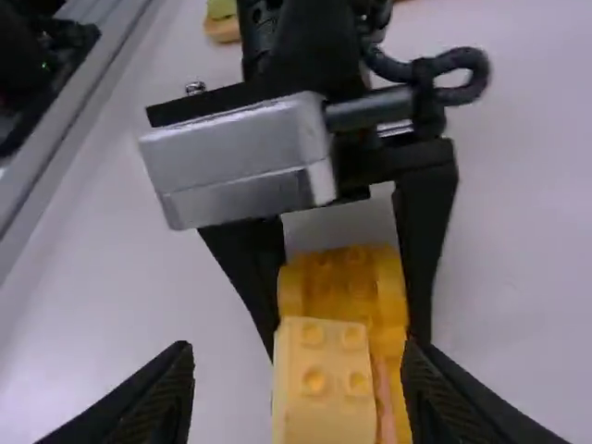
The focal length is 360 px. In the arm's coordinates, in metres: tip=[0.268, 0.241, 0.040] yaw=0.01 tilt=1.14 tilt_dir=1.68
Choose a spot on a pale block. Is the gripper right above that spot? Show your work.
Pale block: at (324, 379)
Going straight down, the gripper lands at: (322, 392)
Offset right in the picture: about 0.001 m
Offset up in the picture: about 0.004 m
Picture right, in the arm's axes = (cos(yaw), sin(yaw)) = (cos(0.01), sin(0.01)) = (1.000, 0.010)
Picture up, in the arm's axes = (-sin(yaw), cos(yaw)) = (-0.010, 1.000)
Move = offset right * picture right + offset up * picture up = 0.001 * (1.000, 0.010) + 0.004 * (-0.010, 1.000) = (0.001, 0.004) m
New position = tip + move = (0.268, 0.241) + (0.001, 0.004) = (0.269, 0.245) m
Distance to move = sqrt(0.001^2 + 0.004^2) = 0.004 m
Lined up (within 0.02 m)? 0.004 < 0.02, so yes
